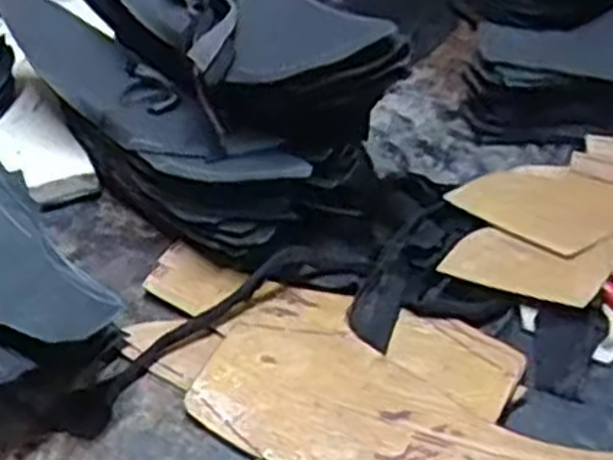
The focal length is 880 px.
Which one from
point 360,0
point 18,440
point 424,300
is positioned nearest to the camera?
point 18,440

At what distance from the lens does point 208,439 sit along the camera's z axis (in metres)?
0.444

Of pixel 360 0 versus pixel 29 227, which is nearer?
pixel 29 227

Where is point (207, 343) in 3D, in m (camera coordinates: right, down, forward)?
(-0.055, 0.063, 0.487)

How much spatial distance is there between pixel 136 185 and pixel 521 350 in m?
0.240

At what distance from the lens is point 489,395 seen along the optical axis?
46.6 cm

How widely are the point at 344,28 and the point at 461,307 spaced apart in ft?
0.546

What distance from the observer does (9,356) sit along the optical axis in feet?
1.351

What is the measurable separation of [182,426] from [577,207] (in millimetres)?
271

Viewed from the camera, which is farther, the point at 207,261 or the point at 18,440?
the point at 207,261

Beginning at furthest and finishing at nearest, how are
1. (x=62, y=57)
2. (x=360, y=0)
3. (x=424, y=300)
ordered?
(x=360, y=0) → (x=62, y=57) → (x=424, y=300)

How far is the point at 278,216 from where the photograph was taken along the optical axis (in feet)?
1.717

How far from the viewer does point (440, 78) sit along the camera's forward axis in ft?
2.306

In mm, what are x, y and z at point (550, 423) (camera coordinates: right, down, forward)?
(119, 97, 466)

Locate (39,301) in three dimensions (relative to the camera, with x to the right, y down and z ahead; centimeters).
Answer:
(-13.3, 3.5, 42.7)

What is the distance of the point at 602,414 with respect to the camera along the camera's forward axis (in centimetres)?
47.0

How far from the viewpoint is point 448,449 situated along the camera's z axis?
1.405 feet

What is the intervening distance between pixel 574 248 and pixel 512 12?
250 millimetres

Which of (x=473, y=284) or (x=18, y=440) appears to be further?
(x=473, y=284)

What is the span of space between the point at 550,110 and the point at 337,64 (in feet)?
0.684

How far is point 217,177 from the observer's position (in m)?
0.513

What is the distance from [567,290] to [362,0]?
39.3 cm

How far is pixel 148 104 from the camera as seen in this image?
0.559 m
